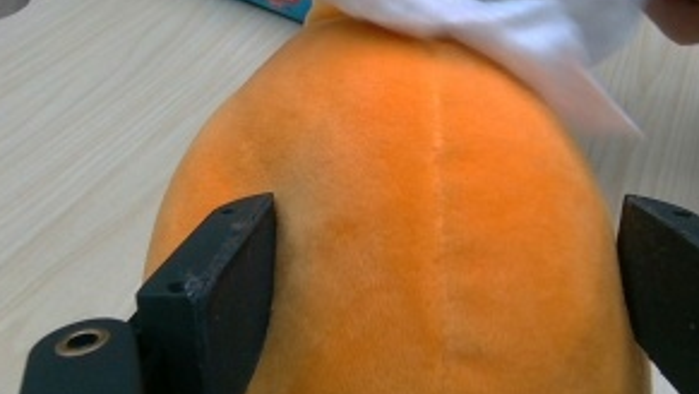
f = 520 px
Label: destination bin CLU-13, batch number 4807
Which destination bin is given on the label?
CLU-13
Give the depth of the spot at pixel (x=493, y=224) relative to the camera. No need to be exact.
The spot at pixel (x=493, y=224) sits about 3 in away.
Of the spot at pixel (x=118, y=138) and the plush at (x=421, y=267), which has the smaller depth?
Looks like the plush at (x=421, y=267).
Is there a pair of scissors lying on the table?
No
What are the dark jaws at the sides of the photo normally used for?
Gripping and holding objects
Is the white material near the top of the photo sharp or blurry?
Blurry
Can you measure the plush at (x=421, y=267) to the spot at pixel (x=438, y=138)? No need to be exact.
About 1 in.
Depth of the spot at pixel (x=438, y=138) from the viewer? No need to be exact.
Maybe 3 in.
